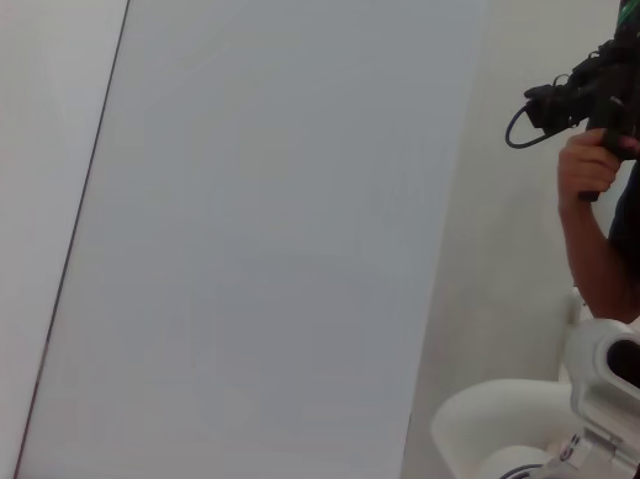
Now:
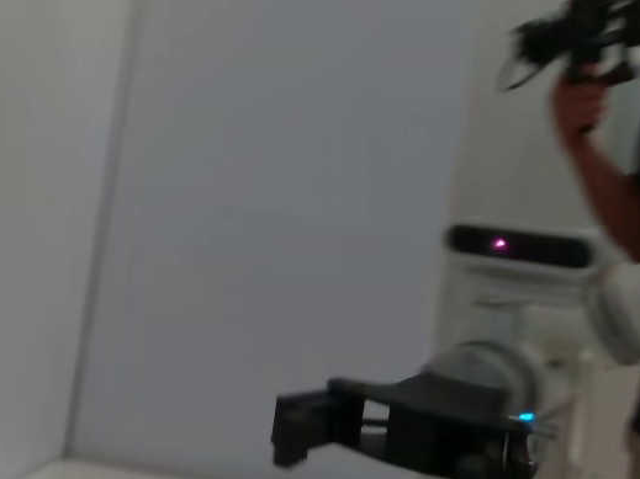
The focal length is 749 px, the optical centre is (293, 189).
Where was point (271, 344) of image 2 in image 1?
[230, 389]
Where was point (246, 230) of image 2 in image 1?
[214, 265]
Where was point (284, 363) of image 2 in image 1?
[242, 411]
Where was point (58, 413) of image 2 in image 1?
out of view
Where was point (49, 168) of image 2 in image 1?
[10, 181]
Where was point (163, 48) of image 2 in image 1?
[144, 68]
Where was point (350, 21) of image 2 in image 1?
[341, 58]
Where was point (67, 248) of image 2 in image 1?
[20, 269]
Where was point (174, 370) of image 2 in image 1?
[123, 409]
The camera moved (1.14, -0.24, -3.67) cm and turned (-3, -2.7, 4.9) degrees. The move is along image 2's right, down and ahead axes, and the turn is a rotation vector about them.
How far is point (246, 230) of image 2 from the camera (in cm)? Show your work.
Match in image 1: (214, 265)
Lens distortion: small
Corrected for the turn = (214, 265) rotated by (3, 2.7, -4.9) degrees = (255, 230)
Shift in x = 255 - 246 = 9 px, too small to triangulate
Estimated depth ~ 80.5 cm
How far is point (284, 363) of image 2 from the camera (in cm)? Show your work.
Match in image 1: (242, 411)
Lens distortion: small
Corrected for the turn = (242, 411) rotated by (3, 2.7, -4.9) degrees = (295, 371)
Shift in x = 295 - 284 = 11 px
Pixels from centre = 295 - 293 = 2 px
Depth = (focal length * move right - pixels from centre * move ahead) / shift = (749 * 1.14 - 2 * (-3.67)) / 11 = (853.86 - (-7.34)) / 11 = 861.2 / 11 = 78.3 cm
